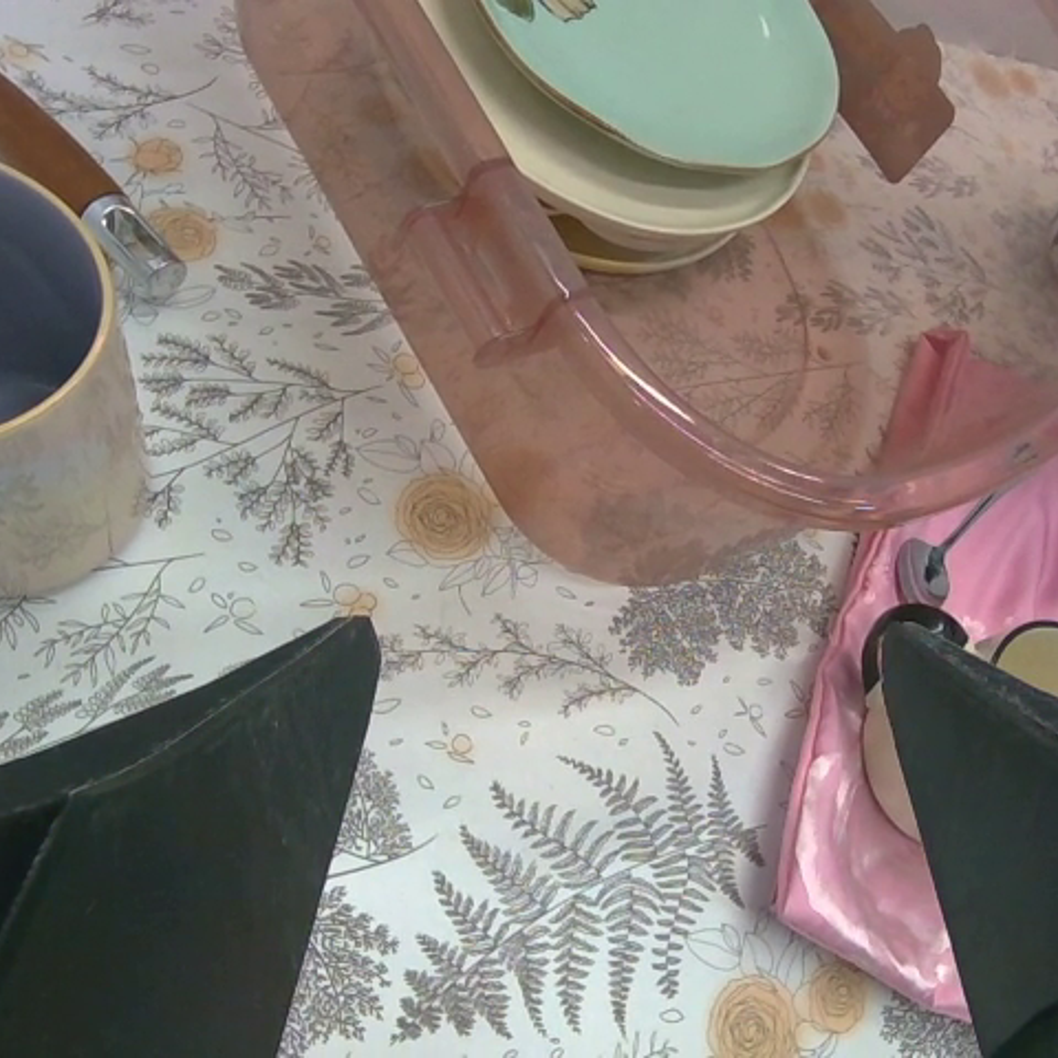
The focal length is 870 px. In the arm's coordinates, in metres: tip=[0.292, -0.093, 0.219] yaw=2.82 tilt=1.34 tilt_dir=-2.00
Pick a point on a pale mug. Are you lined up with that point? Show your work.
Pale mug: at (47, 479)
Where the gripper would land, going straight down: (409, 798)
Gap right in the picture ≈ -0.119 m
Gap up in the picture ≈ 0.062 m
Picture right, in the arm's axes = (cos(yaw), sin(yaw)) = (cos(2.82), sin(2.82)) = (-0.949, 0.316)
Picture up, in the arm's axes = (-sin(yaw), cos(yaw)) = (-0.316, -0.949)
Move = gap right × picture right + gap up × picture up = -0.119 × (-0.949, 0.316) + 0.062 × (-0.316, -0.949) = (0.093, -0.096) m
Goal = tip + move = (0.292, -0.093) + (0.093, -0.096) = (0.385, -0.189) m
Length of the move = √(0.093² + (-0.096)²) = 0.134 m
Lined up (within 0.02 m)? 0.134 ≥ 0.02, so no
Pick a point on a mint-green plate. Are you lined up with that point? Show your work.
Mint-green plate: at (704, 82)
Where the gripper would land, going straight down: (409, 798)
Gap right in the picture ≈ 0.083 m
Gap up in the picture ≈ 0.321 m
Picture right, in the arm's axes = (cos(yaw), sin(yaw)) = (cos(2.82), sin(2.82)) = (-0.949, 0.316)
Picture up, in the arm's axes = (-sin(yaw), cos(yaw)) = (-0.316, -0.949)
Move = gap right × picture right + gap up × picture up = 0.083 × (-0.949, 0.316) + 0.321 × (-0.316, -0.949) = (-0.180, -0.278) m
Goal = tip + move = (0.292, -0.093) + (-0.180, -0.278) = (0.112, -0.371) m
Length of the move = √((-0.180)² + (-0.278)²) = 0.331 m
Lined up (within 0.02 m)? 0.331 ≥ 0.02, so no
